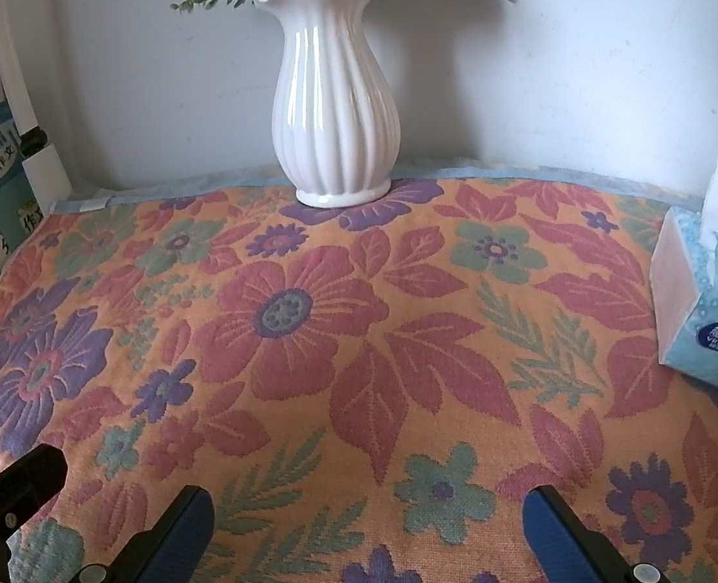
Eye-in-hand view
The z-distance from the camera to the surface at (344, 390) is 6.2 inches.
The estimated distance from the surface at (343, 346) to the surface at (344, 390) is 1.0 inches.
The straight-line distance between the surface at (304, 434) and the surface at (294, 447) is 0.3 inches.
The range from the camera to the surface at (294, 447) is 5.4 inches.
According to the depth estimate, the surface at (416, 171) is 13.3 inches from the camera.
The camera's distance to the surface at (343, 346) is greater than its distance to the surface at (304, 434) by 1.4 inches.
